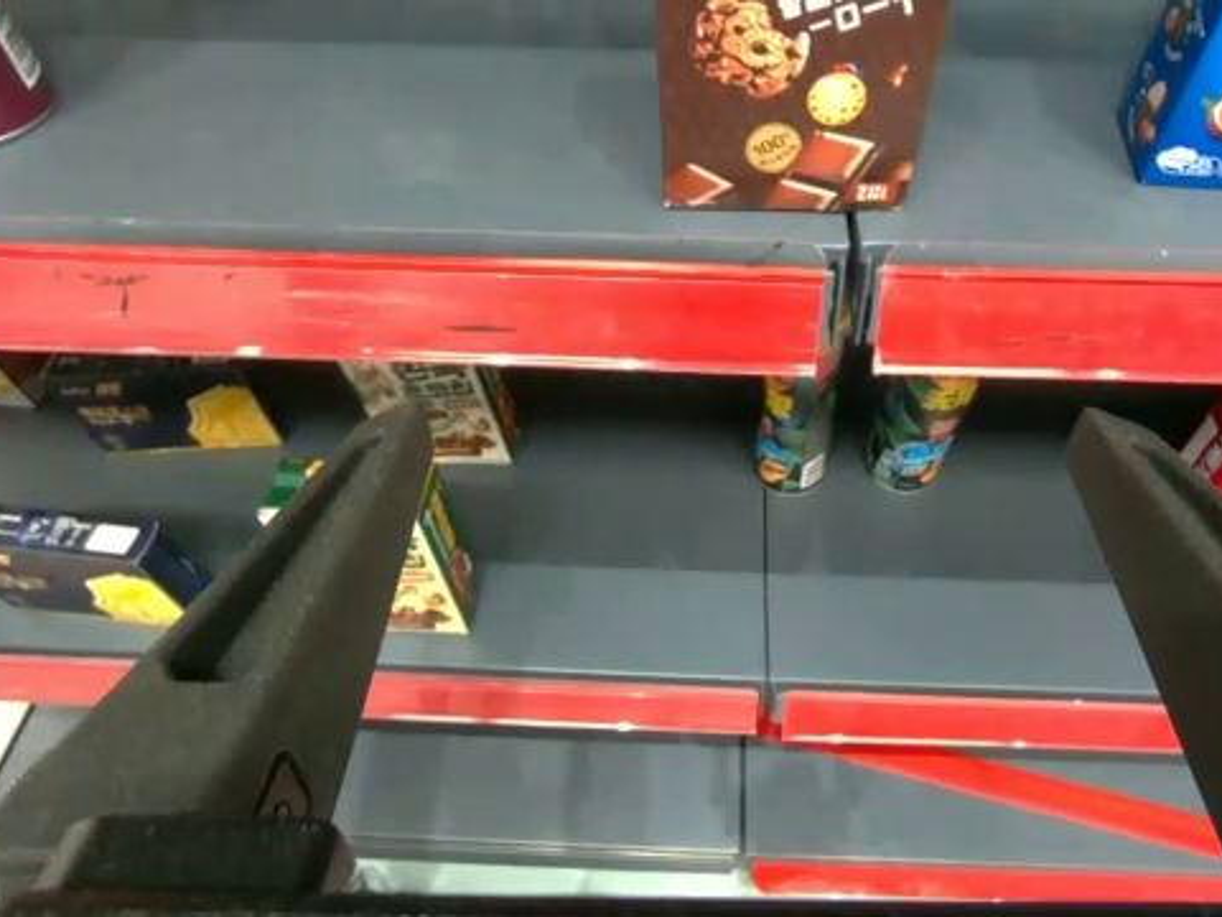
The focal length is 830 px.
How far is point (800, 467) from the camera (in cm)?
64.3
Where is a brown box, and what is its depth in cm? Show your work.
Pixel: (793, 75)
Opposite edges: (663, 105), (927, 105)
Apparent size = 927 - 663 = 264 px
True size ≈ 9.4 cm
Distance from the camera = focal length × true size / apparent size = 830 × 9.4 / 264 = 29.6 cm
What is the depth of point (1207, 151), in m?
0.313
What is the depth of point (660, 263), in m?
0.313
